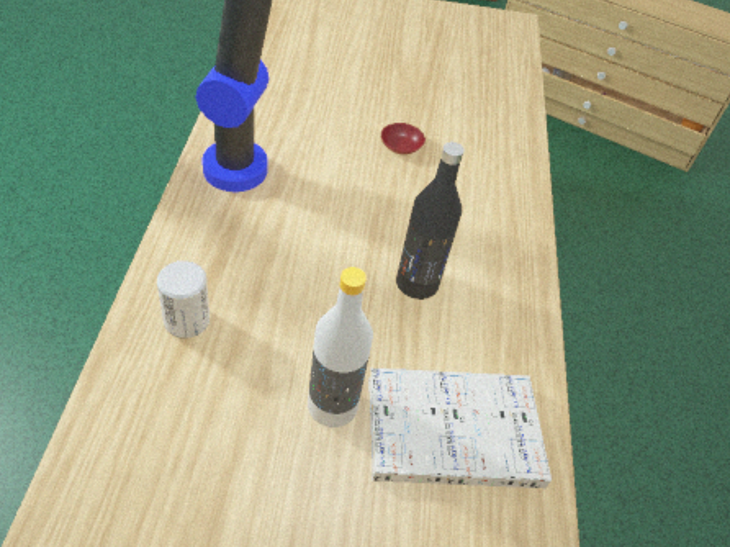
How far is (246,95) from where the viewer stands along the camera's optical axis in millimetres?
1183

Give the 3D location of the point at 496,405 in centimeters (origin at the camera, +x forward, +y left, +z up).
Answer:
(107.7, -19.4, -19.5)

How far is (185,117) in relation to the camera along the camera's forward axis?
8.689ft

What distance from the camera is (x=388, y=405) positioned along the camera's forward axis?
105.4 centimetres

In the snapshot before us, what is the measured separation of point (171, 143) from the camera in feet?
8.344

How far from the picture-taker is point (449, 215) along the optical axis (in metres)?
1.081

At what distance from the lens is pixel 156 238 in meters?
1.244

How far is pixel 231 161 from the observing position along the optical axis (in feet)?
4.300

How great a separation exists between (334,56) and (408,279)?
2.371ft

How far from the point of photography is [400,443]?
1017 mm

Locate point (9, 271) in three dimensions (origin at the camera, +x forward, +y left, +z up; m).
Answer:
(2.089, 1.079, 0.008)

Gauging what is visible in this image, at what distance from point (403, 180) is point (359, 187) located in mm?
93

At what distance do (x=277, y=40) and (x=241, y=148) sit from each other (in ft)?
1.709

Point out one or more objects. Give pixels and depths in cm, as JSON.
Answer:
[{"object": "book", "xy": [455, 429], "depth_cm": 104.2}, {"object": "bottle", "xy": [341, 354], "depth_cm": 90.7}, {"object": "bowl", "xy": [403, 138], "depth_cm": 149.6}]
